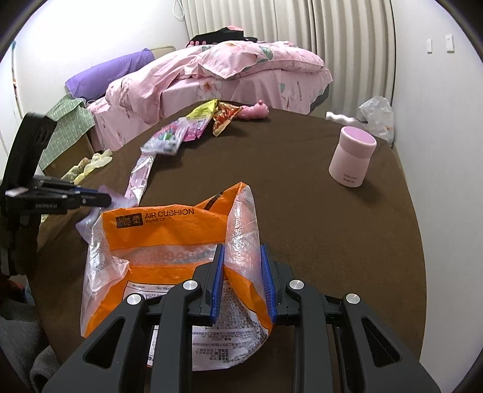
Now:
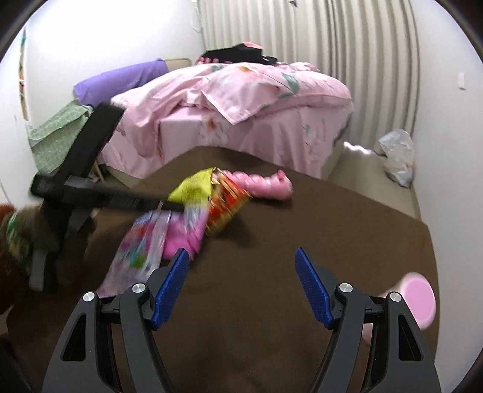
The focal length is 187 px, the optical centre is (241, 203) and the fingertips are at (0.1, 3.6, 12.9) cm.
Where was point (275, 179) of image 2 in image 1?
[256, 104]
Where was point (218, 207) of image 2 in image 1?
[219, 116]
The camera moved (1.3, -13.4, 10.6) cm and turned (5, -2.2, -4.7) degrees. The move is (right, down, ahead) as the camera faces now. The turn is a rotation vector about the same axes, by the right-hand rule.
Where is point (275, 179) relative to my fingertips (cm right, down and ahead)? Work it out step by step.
In image 1: (256, 104)
Lens distortion: too large to triangulate
Depth by eye ≈ 25.2 cm
Right of the camera = (x − centre x) × depth ÷ focal length = (275 − 241) × 25.2 ÷ 187 = 4.6 cm
Down from the camera = (y − centre y) × depth ÷ focal length = (179 − 203) × 25.2 ÷ 187 = -3.2 cm
From the fingertips = (right, down, depth) − fingertips = (4.6, -3.2, 25.2) − (0.1, 3.6, 12.9) = (4.5, -6.8, 12.3) cm
Between the fingers? no
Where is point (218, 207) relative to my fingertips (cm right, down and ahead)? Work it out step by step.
In image 1: (219, 116)
Lens distortion: too large to triangulate
Depth by eye ≈ 21.5 cm
Right of the camera = (x − centre x) × depth ÷ focal length = (218 − 241) × 21.5 ÷ 187 = -2.6 cm
Down from the camera = (y − centre y) × depth ÷ focal length = (207 − 203) × 21.5 ÷ 187 = 0.5 cm
From the fingertips = (right, down, depth) − fingertips = (-2.6, 0.5, 21.5) − (0.1, 3.6, 12.9) = (-2.7, -3.1, 8.6) cm
Between the fingers? no
